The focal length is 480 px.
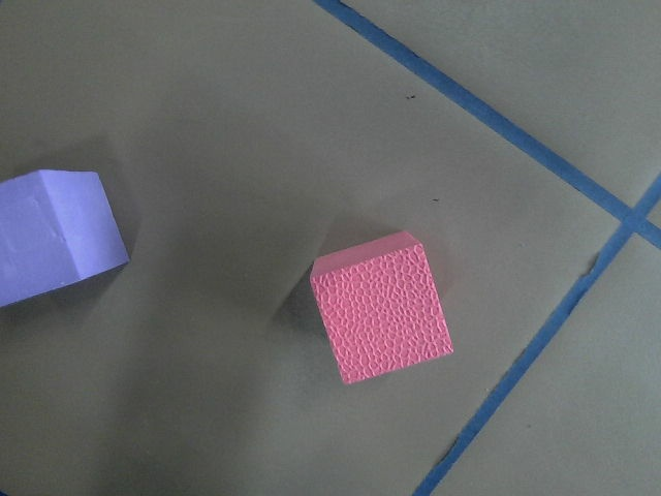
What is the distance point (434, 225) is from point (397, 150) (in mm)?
52

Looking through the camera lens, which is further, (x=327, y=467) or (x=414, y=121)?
(x=327, y=467)

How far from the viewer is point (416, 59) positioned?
0.286 metres

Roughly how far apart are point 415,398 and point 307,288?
0.102 m

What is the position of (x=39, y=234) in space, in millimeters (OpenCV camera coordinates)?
(-149, -6, 244)

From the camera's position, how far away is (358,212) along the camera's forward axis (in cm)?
29.8

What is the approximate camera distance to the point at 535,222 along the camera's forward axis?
29.7 centimetres

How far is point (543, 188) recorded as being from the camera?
0.967 ft

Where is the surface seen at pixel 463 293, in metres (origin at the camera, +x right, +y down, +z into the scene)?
(0.084, 0.030, 0.304)

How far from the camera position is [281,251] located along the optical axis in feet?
0.991

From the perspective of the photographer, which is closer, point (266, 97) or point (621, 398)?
point (266, 97)

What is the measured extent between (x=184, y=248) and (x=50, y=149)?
0.103m

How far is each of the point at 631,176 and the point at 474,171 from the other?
9.6 centimetres

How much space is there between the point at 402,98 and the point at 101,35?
0.608 ft

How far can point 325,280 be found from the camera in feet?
0.794

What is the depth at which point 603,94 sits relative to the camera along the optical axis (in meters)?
0.287

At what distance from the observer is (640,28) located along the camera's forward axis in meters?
0.282

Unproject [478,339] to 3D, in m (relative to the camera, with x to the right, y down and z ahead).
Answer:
(0.095, 0.060, 0.308)

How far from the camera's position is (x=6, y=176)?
0.981ft

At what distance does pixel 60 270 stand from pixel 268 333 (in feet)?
0.410

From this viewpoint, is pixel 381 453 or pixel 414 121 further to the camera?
pixel 381 453
